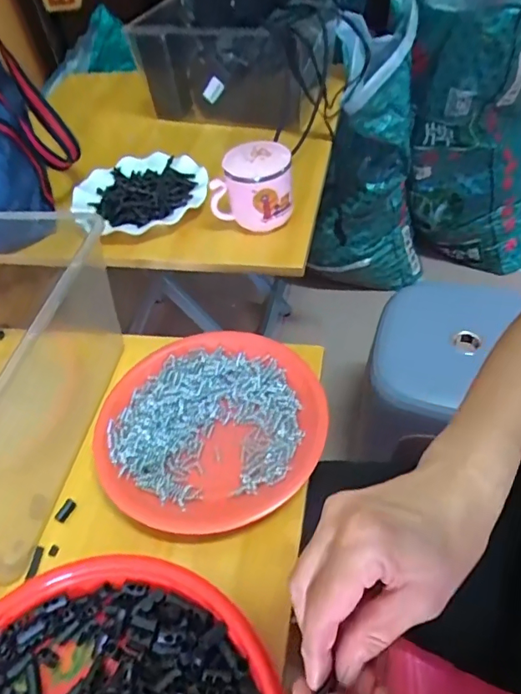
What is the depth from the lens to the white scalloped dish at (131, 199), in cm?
70.2
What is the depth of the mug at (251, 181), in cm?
62.2
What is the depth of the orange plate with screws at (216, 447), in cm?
44.2
